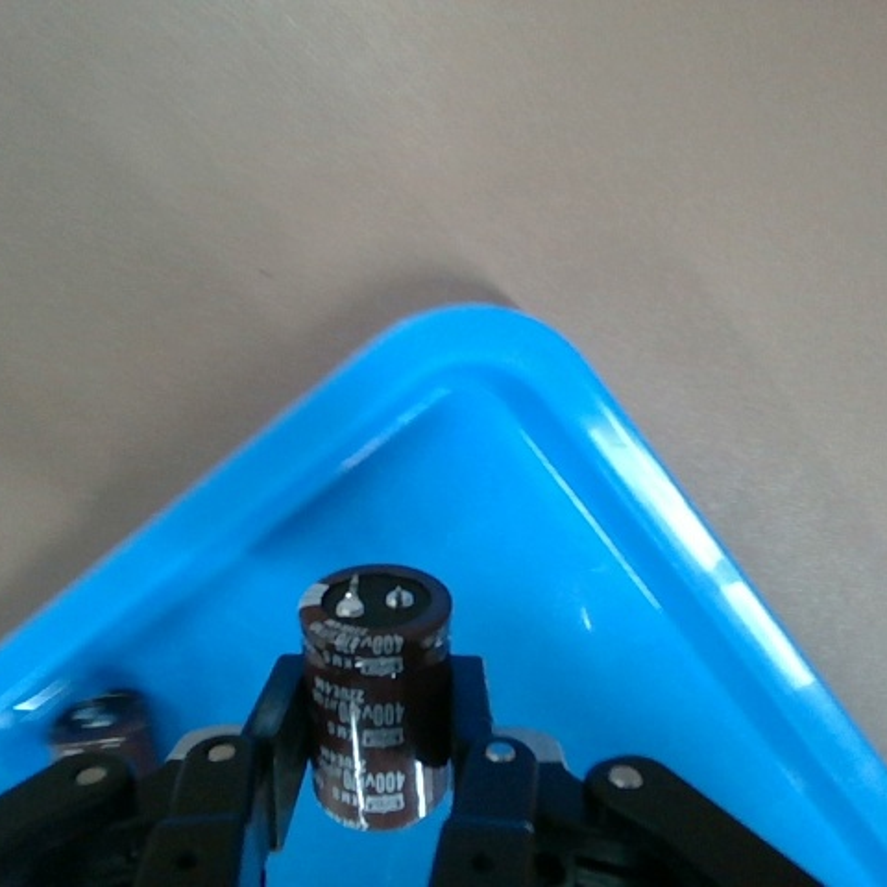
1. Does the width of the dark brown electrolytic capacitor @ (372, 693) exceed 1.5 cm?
yes
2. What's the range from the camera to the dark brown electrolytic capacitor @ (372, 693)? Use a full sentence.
The dark brown electrolytic capacitor @ (372, 693) is at a depth of 12.8 cm.
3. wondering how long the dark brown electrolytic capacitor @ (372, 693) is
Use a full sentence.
The maximum extent of the dark brown electrolytic capacitor @ (372, 693) is roughly 5.0 cm.
